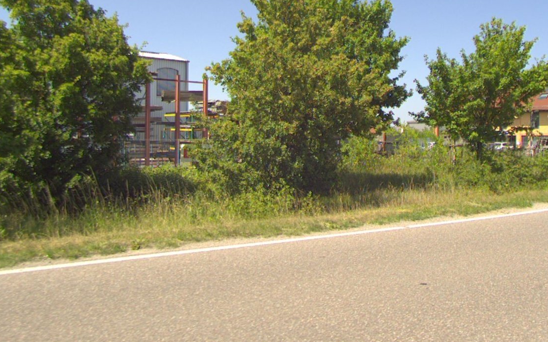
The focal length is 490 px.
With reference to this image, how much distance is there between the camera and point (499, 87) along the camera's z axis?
17.6 meters

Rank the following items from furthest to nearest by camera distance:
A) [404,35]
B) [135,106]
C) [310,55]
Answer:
[404,35] → [135,106] → [310,55]

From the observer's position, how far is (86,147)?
14428mm

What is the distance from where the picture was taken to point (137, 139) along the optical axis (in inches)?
891

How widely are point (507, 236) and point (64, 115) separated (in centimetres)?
1117

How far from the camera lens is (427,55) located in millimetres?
18846

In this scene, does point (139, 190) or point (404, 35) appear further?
point (404, 35)

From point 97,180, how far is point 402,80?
36.6ft

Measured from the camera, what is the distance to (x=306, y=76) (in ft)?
36.6

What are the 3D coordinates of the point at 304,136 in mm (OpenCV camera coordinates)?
(767, -854, 12256)

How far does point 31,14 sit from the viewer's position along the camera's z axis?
13266 millimetres

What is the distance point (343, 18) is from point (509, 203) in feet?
20.4

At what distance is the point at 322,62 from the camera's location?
39.1 feet

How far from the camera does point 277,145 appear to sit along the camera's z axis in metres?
12.1

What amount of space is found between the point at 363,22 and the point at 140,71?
841 cm

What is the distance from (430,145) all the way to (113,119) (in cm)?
2441

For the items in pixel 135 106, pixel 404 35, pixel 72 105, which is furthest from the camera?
pixel 404 35

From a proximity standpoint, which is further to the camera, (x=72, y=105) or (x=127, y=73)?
(x=127, y=73)

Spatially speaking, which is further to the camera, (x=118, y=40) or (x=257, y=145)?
(x=118, y=40)

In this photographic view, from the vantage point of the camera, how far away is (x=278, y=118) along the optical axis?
13.6m

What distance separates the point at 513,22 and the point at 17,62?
58.7 ft

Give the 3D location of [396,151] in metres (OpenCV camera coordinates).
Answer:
(7.51, -1.17, 29.77)

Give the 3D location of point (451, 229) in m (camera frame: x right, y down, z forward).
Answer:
(2.62, 0.83, 7.28)
